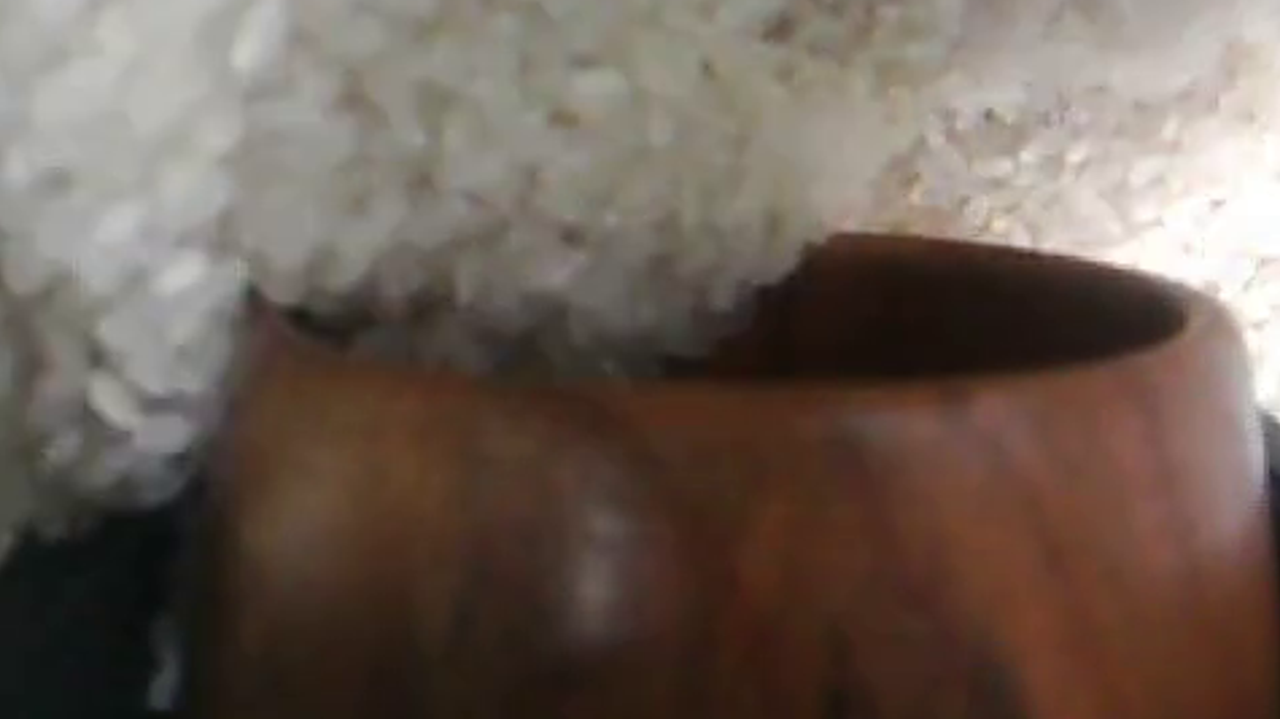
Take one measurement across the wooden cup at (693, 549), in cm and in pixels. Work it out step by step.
Actual span ≈ 6.7 cm
Edges: (208, 549), (1270, 549)
Apparent span = 1270 - 208 = 1062 px
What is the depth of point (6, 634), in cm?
7.4
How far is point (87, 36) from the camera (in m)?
0.070
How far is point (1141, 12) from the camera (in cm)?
10.8
